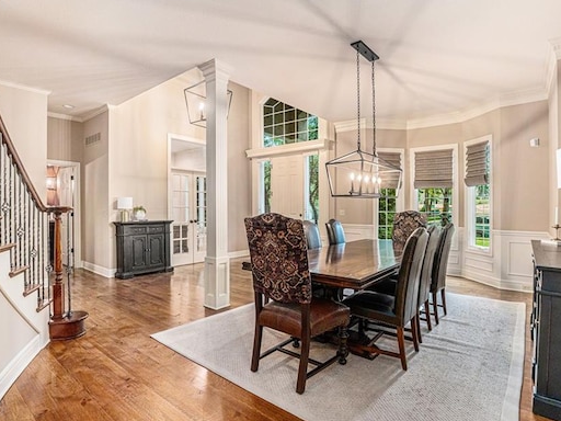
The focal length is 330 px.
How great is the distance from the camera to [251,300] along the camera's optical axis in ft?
14.0

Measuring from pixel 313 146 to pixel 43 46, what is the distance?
4650 millimetres

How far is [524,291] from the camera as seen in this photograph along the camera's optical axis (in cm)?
480

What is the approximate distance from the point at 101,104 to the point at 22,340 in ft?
14.0

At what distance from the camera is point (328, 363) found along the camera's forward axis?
2.43 meters

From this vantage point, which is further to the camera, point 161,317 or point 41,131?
point 41,131

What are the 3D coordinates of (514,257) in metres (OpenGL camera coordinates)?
(3.42, -0.69, -4.94)

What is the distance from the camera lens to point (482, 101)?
521 cm

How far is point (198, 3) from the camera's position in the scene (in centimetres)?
269

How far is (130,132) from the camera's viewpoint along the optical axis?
234 inches

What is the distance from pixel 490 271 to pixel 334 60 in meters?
3.96

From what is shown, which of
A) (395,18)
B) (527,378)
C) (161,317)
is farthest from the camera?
(161,317)

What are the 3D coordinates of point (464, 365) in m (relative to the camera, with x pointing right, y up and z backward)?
(1.41, -1.19, -2.57)

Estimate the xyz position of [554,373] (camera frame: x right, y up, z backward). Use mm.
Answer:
(1549, -921, -1900)

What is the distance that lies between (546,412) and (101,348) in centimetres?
320

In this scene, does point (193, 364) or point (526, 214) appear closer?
point (193, 364)

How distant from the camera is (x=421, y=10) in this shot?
2819mm

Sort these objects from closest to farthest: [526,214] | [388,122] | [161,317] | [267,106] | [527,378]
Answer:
[527,378] → [161,317] → [526,214] → [388,122] → [267,106]

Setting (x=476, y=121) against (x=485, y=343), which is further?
(x=476, y=121)

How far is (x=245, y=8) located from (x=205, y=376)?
9.49ft

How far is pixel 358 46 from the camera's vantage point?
3386 mm

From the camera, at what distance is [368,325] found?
3.34 meters

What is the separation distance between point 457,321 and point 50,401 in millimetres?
3632
